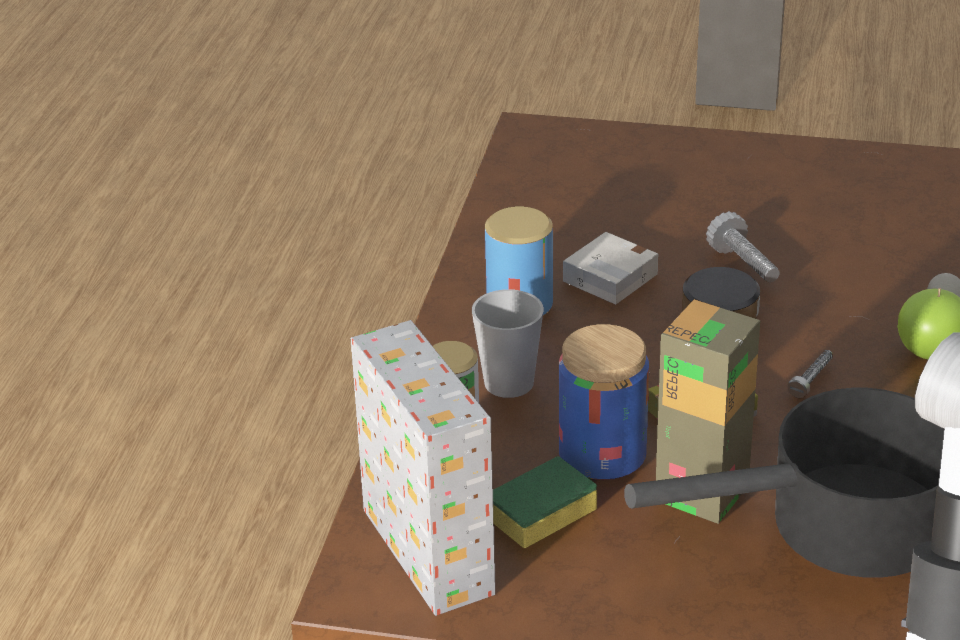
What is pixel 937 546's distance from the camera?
4.616ft

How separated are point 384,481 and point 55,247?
197.4cm

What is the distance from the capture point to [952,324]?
6.648 ft

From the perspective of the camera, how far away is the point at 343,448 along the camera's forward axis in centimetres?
310.4

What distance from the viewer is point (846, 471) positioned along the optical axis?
1.916 m

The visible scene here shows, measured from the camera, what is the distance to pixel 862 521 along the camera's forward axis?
1756 mm

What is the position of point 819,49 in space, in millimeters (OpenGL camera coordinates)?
(738, 588, -4205)

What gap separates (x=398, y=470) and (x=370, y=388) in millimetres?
79

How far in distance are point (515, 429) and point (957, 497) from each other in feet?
2.214

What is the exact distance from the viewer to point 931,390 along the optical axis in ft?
4.548

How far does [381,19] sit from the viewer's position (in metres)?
4.379

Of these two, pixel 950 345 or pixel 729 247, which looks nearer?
pixel 950 345

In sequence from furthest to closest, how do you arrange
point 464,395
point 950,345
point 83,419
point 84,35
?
point 84,35 > point 83,419 > point 464,395 > point 950,345

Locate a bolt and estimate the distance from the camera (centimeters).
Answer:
(734, 239), 222.0 centimeters

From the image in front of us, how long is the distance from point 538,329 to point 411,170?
1.860 m

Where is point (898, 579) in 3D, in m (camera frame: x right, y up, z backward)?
(0.388, -0.240, -1.792)

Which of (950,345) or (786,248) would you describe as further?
(786,248)

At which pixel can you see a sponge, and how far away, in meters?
(542,501), 1.847 meters

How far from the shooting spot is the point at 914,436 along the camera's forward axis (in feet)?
6.162
